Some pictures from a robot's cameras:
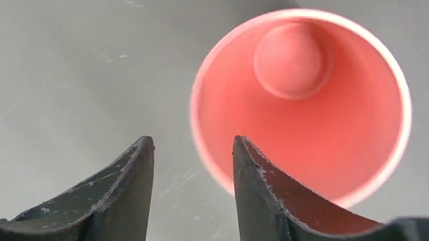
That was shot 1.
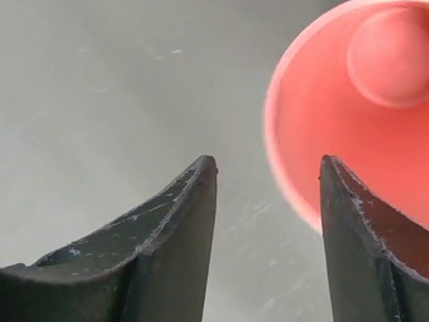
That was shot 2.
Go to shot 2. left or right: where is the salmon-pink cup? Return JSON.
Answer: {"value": "right"}
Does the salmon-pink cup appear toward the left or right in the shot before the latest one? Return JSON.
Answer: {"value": "right"}
